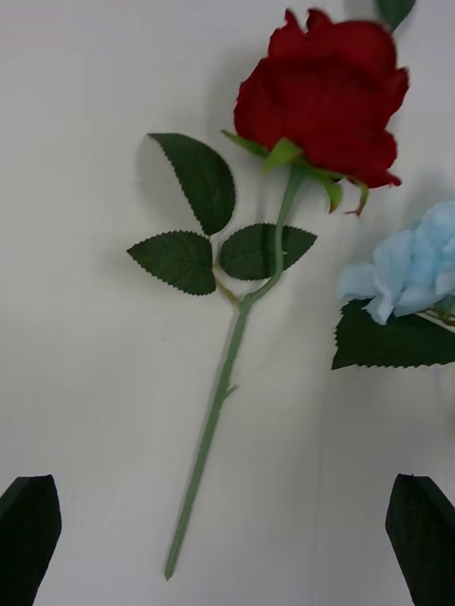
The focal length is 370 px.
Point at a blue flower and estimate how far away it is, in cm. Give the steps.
Position in the image: (421, 266)
Endpoints: (389, 237), (433, 303)
Size in pixels = √((433 - 389)² + (303 - 237)²) = 79 px
Physical size ≈ 4.4 cm
Distance = focal length × physical size / size in pixels = 370 × 4.4 / 79 = 20.6 cm
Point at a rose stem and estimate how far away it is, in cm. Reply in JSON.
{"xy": [296, 175], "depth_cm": 21.9}
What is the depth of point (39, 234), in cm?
20.9
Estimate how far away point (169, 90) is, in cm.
20.5
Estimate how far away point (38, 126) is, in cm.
20.0
